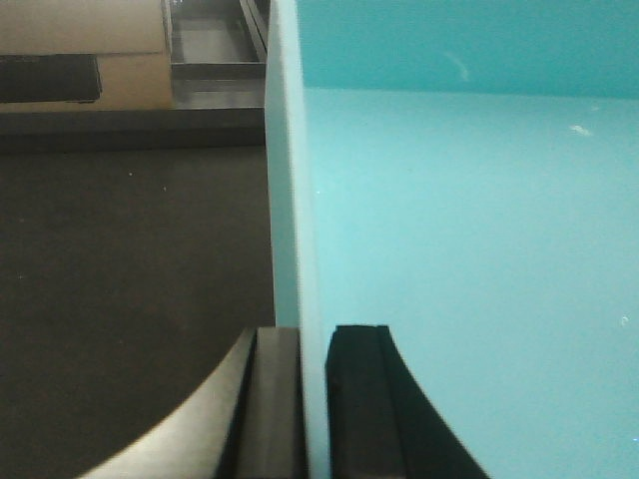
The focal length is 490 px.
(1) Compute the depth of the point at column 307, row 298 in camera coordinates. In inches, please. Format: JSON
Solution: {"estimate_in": 4.3}
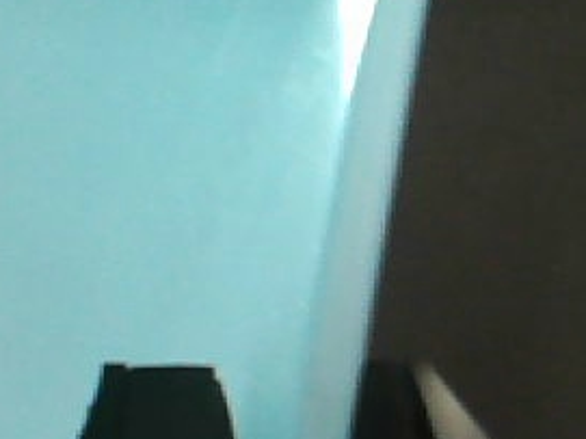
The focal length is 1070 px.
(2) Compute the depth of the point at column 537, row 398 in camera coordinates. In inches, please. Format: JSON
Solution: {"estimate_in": 22.2}
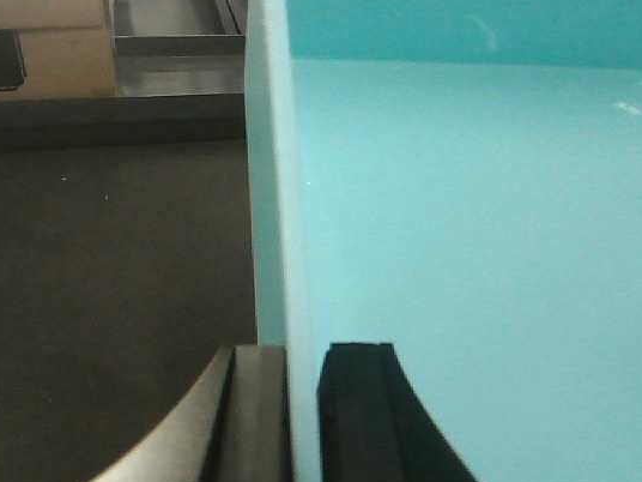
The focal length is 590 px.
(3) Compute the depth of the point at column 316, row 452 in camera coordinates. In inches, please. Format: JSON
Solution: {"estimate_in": 3.5}
